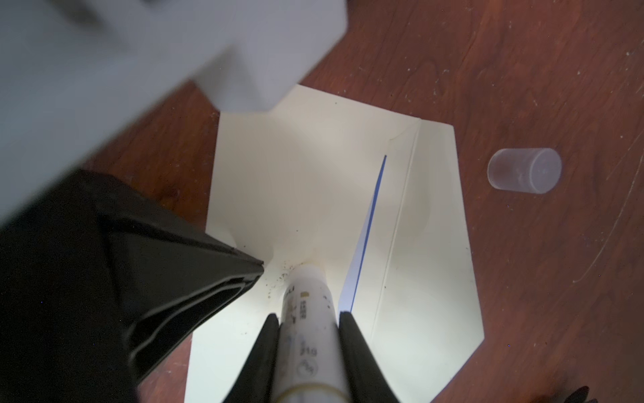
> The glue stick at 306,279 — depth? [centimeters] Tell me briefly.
Around 11.0 centimetres.
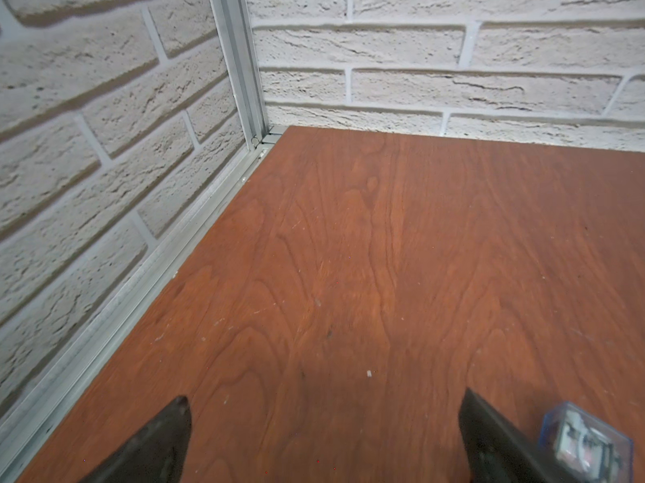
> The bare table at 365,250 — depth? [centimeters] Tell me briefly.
Around 24.6 centimetres.
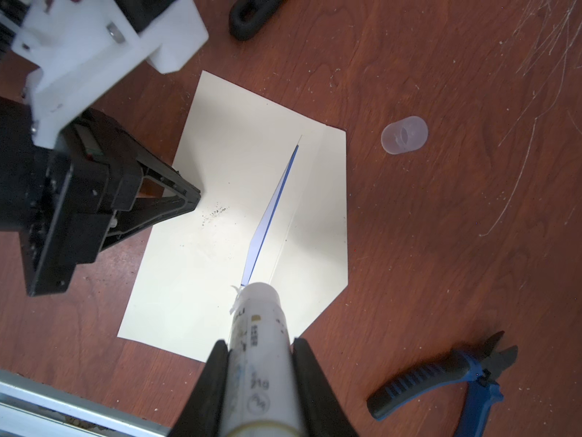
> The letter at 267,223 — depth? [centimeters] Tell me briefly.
Around 21.4 centimetres.
